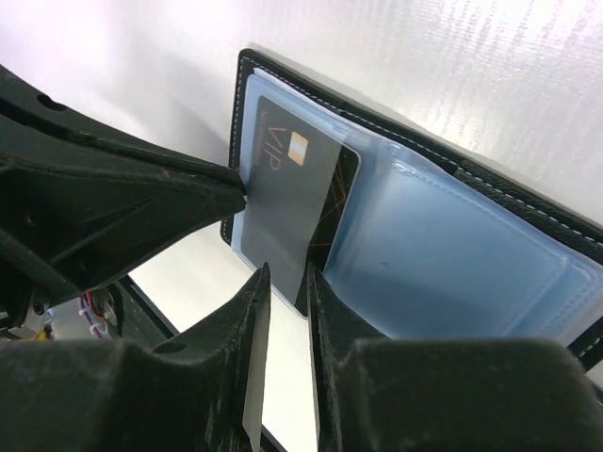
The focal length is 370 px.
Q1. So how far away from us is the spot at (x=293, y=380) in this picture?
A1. about 215mm

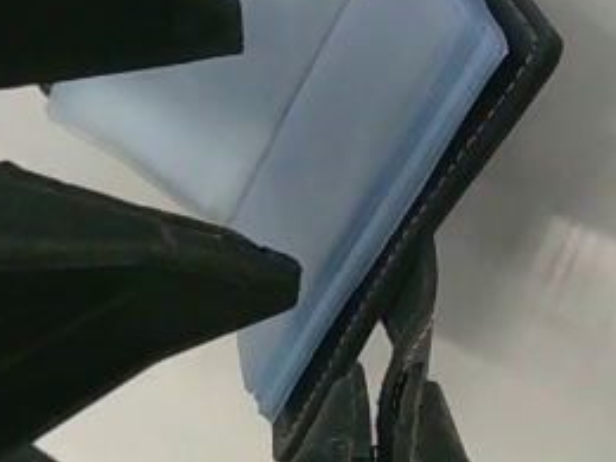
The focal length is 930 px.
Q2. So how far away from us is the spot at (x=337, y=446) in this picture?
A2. about 110mm

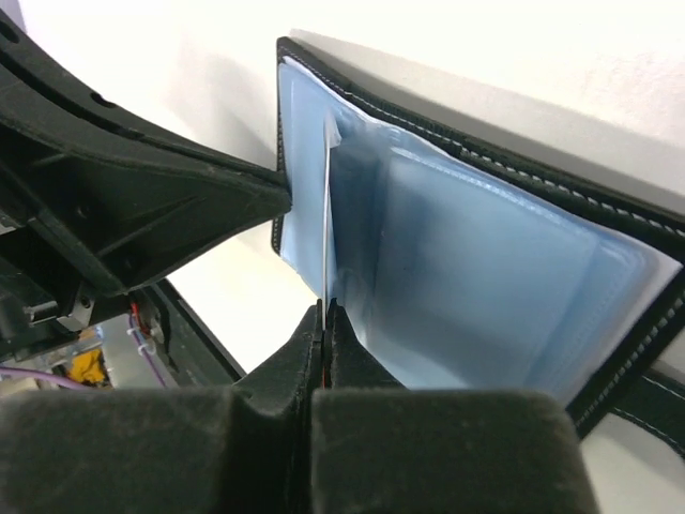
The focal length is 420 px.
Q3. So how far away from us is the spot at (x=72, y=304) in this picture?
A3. about 163mm

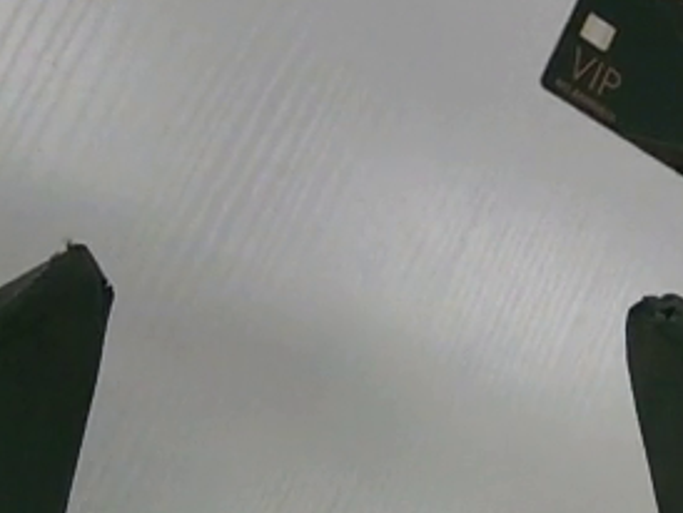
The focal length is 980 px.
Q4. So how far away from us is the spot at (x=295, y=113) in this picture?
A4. about 285mm

